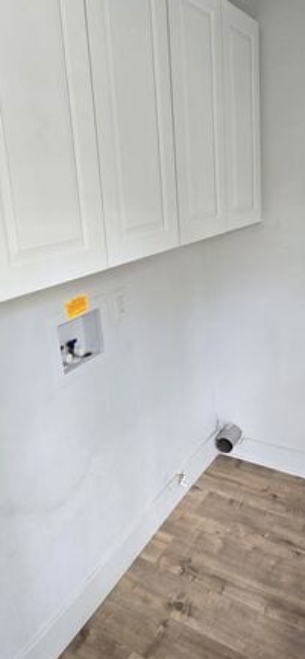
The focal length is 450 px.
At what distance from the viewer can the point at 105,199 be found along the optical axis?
1.17 m

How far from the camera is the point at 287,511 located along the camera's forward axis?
2.19 metres

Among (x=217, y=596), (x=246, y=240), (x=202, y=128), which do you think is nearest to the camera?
(x=202, y=128)

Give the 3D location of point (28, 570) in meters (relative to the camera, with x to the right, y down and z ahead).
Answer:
(-0.38, 0.72, 1.53)

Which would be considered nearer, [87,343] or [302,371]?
[87,343]

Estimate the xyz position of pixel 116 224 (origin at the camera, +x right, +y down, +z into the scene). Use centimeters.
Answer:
(-10, -30, 123)

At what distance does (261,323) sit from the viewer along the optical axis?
7.48 feet

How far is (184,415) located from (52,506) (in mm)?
877

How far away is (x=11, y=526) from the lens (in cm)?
144

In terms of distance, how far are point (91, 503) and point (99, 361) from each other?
1.70 ft

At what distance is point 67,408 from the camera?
1555 millimetres

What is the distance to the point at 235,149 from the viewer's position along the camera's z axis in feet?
5.77

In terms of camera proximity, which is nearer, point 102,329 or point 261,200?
point 102,329

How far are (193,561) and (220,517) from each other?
273mm

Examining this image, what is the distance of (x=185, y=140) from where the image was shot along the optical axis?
57.3 inches

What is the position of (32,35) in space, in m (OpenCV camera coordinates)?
(-0.26, -0.63, 0.90)

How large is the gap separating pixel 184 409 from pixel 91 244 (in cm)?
131

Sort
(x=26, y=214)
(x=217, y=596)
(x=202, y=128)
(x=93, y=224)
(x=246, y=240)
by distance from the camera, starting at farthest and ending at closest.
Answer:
(x=246, y=240)
(x=217, y=596)
(x=202, y=128)
(x=93, y=224)
(x=26, y=214)

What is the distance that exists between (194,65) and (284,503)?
6.42 ft

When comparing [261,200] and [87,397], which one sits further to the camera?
[261,200]

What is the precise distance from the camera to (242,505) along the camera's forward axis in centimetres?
226

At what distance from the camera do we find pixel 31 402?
4.66 feet

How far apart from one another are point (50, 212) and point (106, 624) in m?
1.49
